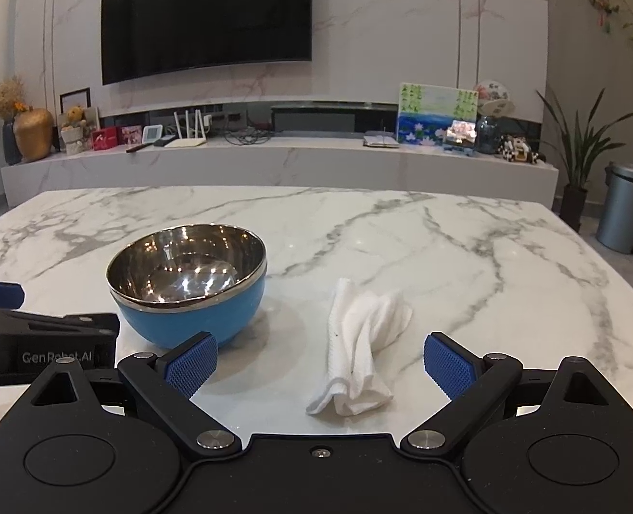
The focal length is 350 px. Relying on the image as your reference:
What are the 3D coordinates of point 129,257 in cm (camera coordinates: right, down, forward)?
(-15.8, 0.1, 27.5)

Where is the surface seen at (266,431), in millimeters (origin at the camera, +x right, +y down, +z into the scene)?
(-32, 110, 208)

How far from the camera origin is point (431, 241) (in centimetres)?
45.2

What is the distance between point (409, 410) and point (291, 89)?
1.671m

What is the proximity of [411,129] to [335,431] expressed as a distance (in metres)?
1.623

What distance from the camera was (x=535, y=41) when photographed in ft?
4.306

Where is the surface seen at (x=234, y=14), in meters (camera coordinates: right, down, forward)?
(-0.393, -1.135, 1.383)

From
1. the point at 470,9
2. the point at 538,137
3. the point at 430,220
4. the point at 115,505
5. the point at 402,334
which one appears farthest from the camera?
the point at 538,137

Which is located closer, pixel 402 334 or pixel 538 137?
pixel 402 334

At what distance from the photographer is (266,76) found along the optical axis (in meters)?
1.590

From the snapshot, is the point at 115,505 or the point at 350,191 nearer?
the point at 115,505

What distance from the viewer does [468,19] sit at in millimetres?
1335

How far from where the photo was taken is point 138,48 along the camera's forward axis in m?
1.491

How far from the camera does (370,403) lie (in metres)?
0.217

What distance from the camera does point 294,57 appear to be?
4.792 ft

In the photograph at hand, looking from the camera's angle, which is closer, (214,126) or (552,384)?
(552,384)

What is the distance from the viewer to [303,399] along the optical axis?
0.762 ft

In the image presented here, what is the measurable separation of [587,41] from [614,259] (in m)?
1.171

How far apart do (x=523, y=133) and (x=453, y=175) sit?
537 mm

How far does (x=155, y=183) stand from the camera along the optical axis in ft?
5.370

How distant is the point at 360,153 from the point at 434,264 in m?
1.170

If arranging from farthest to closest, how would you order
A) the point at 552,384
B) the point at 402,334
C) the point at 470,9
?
1. the point at 470,9
2. the point at 402,334
3. the point at 552,384

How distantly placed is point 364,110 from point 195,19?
3.183 ft
